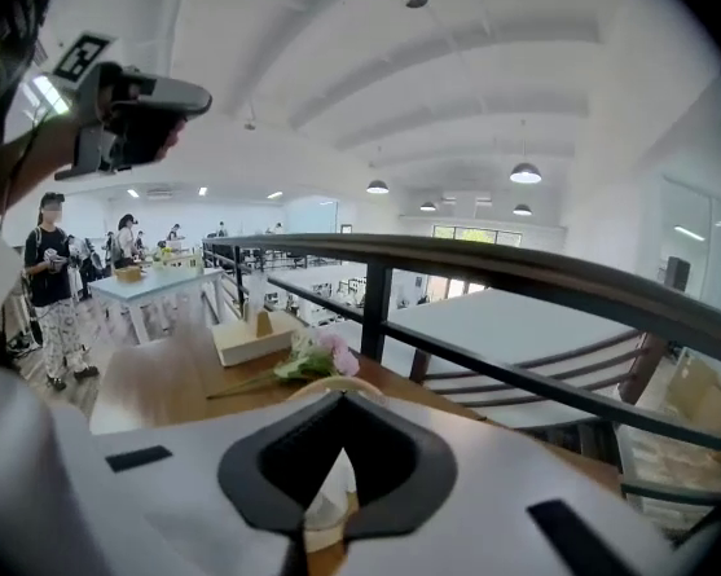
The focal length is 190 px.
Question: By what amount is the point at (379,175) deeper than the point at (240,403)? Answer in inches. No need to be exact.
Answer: The point at (379,175) is farther by 226 in.

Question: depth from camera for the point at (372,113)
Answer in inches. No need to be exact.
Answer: 133 in, roughly.

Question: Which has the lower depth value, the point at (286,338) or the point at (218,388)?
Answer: The point at (218,388) is closest.

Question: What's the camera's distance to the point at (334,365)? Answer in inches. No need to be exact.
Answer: 14 in or so.

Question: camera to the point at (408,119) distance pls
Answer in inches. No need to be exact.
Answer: Looks like 136 in.

